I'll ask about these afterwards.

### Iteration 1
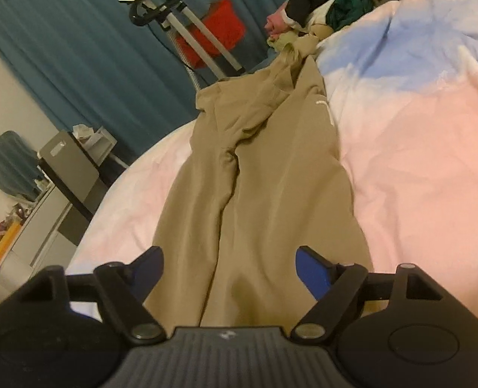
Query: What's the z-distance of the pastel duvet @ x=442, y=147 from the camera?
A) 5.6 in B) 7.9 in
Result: B
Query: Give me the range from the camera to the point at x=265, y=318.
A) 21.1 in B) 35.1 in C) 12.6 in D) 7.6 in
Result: D
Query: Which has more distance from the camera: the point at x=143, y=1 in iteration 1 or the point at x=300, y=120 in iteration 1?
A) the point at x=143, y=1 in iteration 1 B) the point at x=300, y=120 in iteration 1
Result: A

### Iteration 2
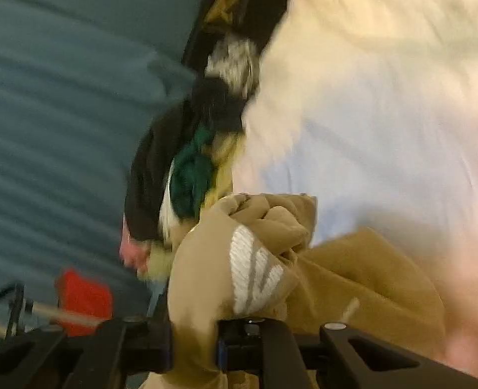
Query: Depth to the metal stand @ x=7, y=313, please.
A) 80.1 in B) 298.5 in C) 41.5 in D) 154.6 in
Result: C
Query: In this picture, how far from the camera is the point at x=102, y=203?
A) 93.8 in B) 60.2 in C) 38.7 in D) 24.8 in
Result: B
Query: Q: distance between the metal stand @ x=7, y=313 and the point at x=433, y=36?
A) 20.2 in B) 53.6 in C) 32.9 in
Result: B
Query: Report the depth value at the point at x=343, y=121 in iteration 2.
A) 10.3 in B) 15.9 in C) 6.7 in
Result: B
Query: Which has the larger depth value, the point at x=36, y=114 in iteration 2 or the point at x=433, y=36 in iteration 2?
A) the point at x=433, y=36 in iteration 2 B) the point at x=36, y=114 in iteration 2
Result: B
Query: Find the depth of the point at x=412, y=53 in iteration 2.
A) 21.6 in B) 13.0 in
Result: B
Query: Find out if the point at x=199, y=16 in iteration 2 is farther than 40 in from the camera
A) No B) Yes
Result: B
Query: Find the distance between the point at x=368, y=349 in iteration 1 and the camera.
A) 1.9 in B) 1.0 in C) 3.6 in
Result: A
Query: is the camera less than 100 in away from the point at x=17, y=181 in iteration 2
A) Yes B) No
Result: A
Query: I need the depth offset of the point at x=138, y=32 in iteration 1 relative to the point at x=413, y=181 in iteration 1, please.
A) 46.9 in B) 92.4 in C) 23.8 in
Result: A
